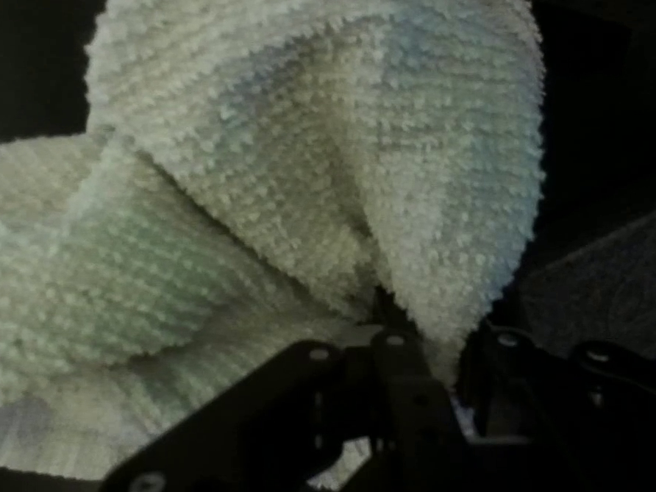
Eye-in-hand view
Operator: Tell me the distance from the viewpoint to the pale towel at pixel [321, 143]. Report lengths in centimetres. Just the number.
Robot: 14.2
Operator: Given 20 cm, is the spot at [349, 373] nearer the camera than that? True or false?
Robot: true
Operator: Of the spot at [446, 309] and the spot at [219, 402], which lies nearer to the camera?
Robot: spot at [219, 402]
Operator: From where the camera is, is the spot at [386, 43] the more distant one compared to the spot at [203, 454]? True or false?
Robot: true
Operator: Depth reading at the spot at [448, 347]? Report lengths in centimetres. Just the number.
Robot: 14.7
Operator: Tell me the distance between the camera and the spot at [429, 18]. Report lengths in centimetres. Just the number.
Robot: 12.4
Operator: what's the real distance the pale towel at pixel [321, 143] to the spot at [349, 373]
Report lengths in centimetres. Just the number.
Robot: 6.0
